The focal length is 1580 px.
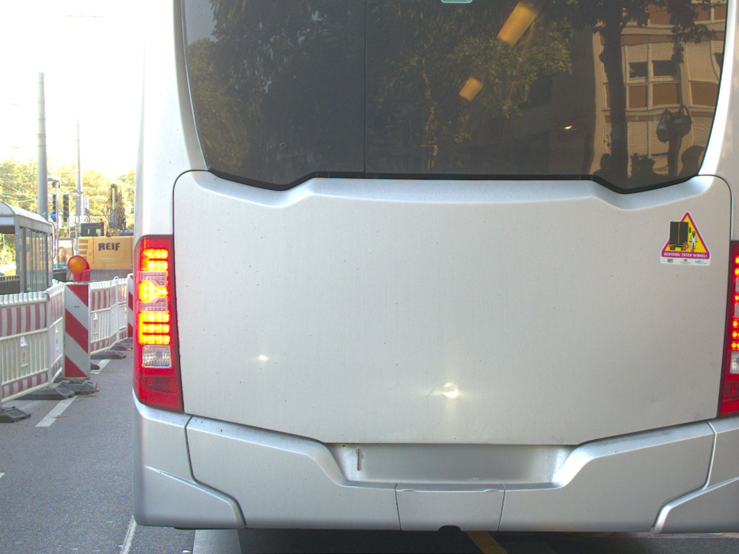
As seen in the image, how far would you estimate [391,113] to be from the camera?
6029 mm

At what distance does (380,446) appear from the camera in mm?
6100

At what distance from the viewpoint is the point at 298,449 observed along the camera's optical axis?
20.0ft

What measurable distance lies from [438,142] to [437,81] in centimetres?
25

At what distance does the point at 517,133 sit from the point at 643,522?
157 cm

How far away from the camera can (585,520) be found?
239 inches

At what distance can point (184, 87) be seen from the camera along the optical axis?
607cm

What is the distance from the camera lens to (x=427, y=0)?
6.05 m

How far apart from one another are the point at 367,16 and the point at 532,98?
2.32ft

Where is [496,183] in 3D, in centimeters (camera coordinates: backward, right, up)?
(-611, 49, 36)

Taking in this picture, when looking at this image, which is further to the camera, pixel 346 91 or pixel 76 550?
pixel 76 550

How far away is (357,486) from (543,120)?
1575 mm

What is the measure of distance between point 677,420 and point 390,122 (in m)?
1.59

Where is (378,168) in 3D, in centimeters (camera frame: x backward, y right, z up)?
(-608, 4, 41)

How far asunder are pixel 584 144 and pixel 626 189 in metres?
0.24

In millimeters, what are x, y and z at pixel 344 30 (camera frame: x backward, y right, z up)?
(-6057, -95, 937)

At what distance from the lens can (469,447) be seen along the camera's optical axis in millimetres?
6086

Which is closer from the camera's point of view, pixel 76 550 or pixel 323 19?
pixel 323 19

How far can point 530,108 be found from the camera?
6.07m

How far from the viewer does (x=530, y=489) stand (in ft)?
19.9
